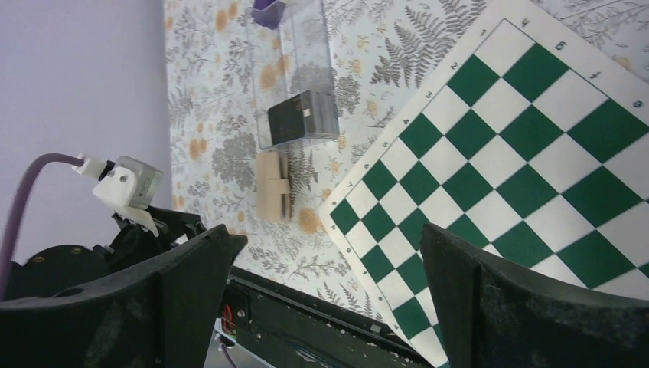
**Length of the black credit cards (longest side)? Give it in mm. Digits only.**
97

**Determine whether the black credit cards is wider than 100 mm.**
No

